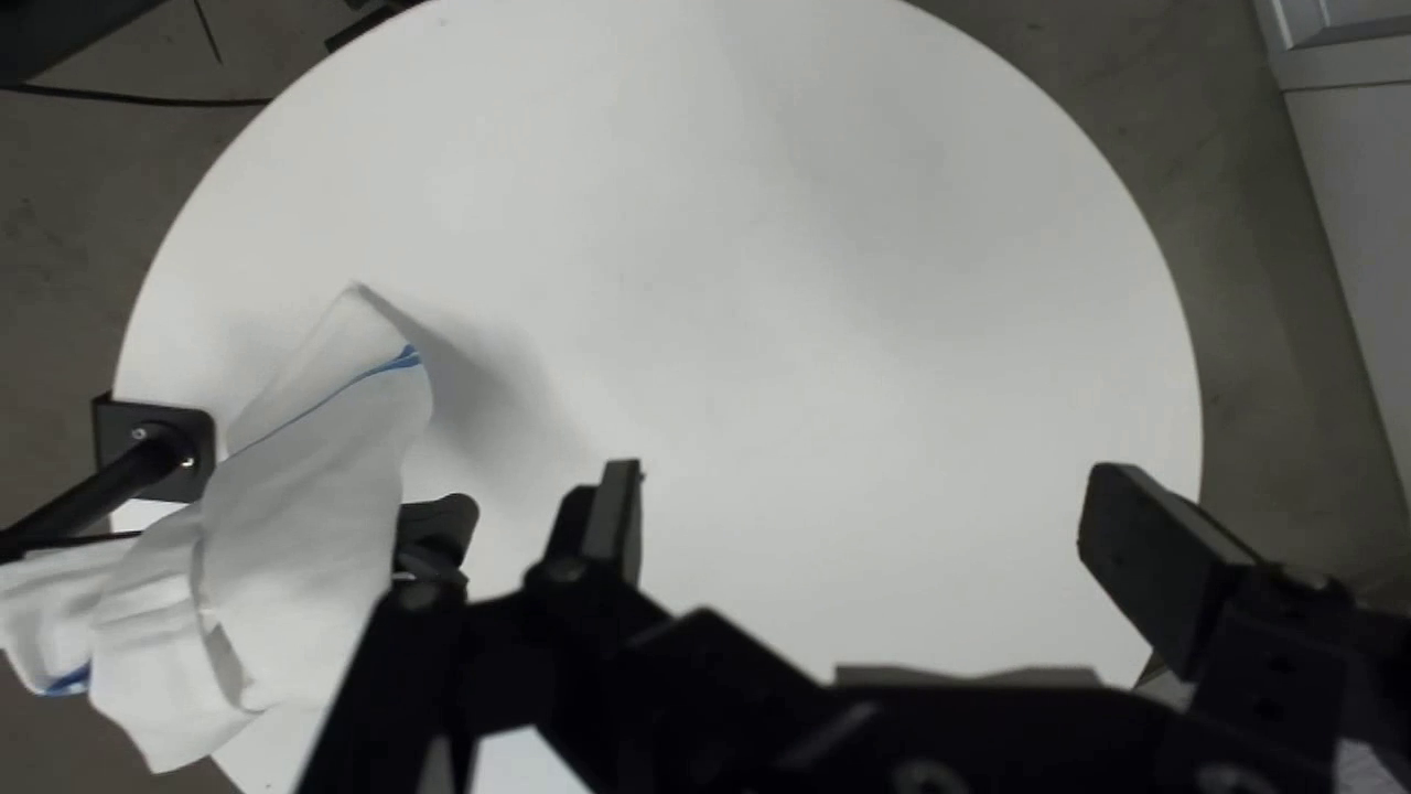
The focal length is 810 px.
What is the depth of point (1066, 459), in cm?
68.5
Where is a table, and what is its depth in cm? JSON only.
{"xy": [771, 242], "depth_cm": 61.8}
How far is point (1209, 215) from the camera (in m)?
1.275
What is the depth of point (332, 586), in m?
0.398
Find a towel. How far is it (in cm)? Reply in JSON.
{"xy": [309, 530], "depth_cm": 41.5}
